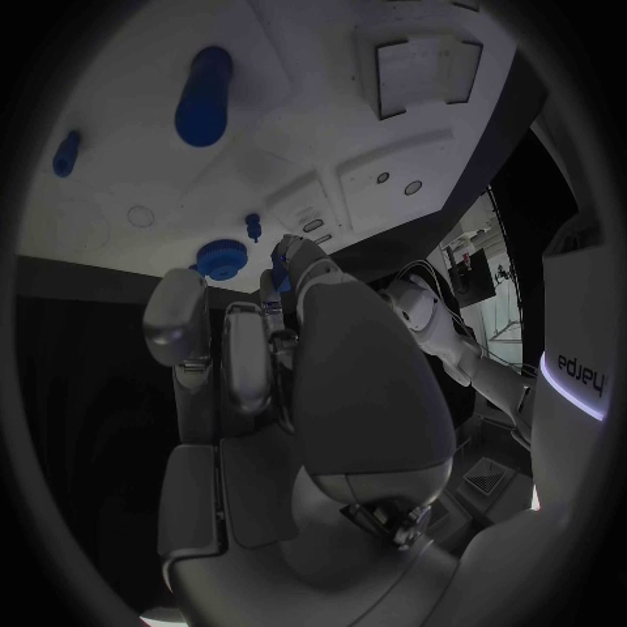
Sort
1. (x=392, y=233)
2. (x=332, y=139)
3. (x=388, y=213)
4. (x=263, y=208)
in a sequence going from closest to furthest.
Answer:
1. (x=332, y=139)
2. (x=263, y=208)
3. (x=388, y=213)
4. (x=392, y=233)

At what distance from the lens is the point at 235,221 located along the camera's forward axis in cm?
15.3

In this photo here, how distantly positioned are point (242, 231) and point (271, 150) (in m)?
0.086

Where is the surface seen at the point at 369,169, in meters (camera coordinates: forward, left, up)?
(0.127, -0.052, 0.098)

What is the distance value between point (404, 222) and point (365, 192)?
0.130 m

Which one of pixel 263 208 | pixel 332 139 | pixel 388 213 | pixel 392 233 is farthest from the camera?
pixel 392 233

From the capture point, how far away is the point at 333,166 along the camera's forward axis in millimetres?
125

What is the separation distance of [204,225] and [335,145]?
0.409 ft

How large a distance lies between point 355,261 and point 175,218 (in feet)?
1.128

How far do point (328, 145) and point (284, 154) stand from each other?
0.033 meters

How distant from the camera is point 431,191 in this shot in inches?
6.64

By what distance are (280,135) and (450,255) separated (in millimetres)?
1742

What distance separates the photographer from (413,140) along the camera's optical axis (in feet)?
0.340

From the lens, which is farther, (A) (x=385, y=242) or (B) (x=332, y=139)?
(A) (x=385, y=242)

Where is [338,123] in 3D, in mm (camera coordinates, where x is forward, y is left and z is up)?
(90, -20, 100)

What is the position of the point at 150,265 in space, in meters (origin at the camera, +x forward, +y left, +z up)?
(0.149, 0.177, 0.042)

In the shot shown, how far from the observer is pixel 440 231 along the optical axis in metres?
0.323

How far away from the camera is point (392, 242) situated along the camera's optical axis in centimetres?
32.5

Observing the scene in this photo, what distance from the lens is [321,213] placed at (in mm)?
171

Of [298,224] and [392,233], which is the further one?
[392,233]

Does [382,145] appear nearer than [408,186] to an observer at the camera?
Yes

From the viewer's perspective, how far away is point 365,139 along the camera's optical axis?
10.4 centimetres

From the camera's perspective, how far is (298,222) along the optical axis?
17.6cm
